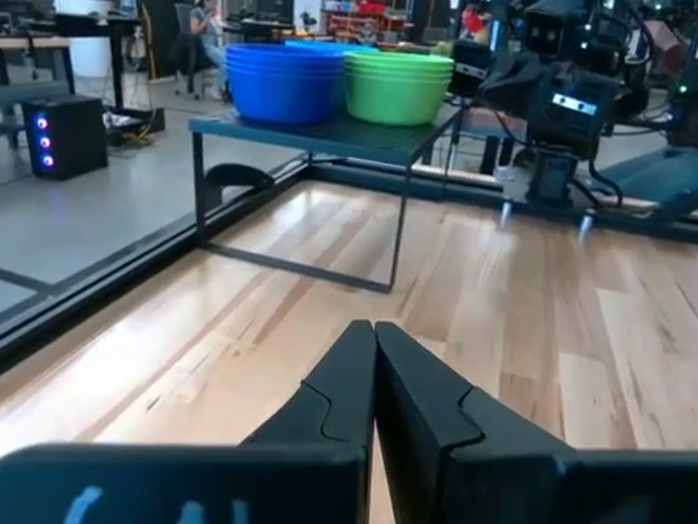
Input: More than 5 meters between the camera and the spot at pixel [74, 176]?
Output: no
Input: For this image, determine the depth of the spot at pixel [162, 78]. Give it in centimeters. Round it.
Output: 405 centimeters
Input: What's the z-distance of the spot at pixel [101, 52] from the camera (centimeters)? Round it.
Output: 362 centimeters
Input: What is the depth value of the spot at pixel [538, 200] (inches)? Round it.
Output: 28 inches
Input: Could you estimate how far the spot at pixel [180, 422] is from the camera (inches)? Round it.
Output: 12 inches
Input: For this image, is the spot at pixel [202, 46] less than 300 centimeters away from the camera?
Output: no
